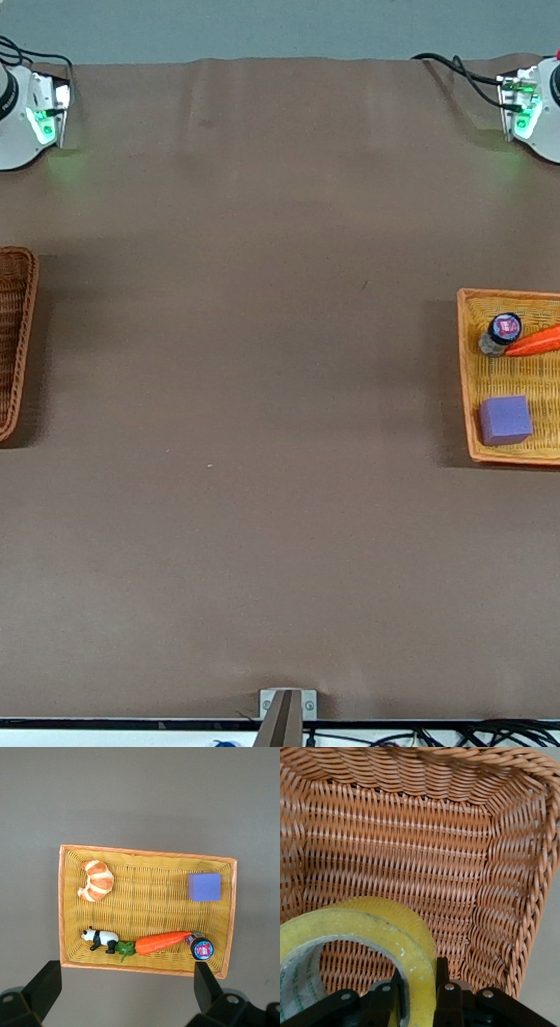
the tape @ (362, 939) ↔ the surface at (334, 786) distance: 155 millimetres
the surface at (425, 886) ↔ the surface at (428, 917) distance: 32 millimetres
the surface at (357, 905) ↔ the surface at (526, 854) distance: 130 millimetres
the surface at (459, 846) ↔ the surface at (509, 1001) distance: 149 millimetres
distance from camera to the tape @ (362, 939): 119 millimetres
